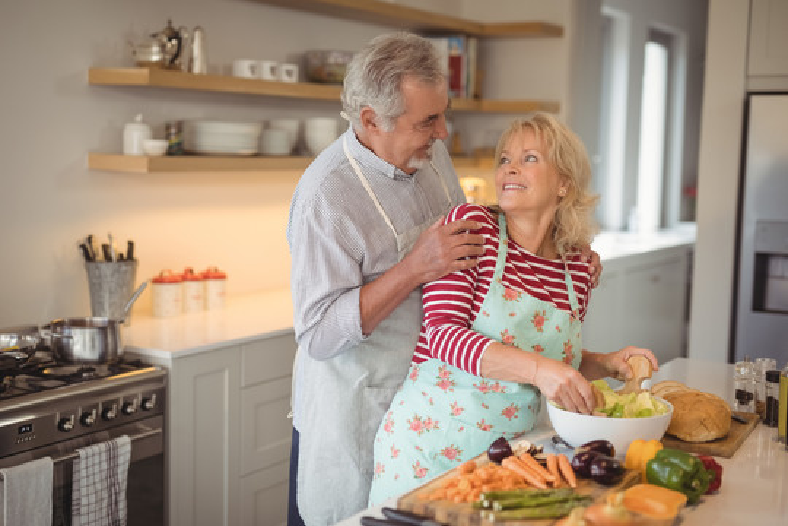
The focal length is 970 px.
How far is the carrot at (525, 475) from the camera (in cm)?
165.6
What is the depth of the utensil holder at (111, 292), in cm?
328.5
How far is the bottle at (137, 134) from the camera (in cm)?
334.0
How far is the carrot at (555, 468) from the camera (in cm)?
167.5
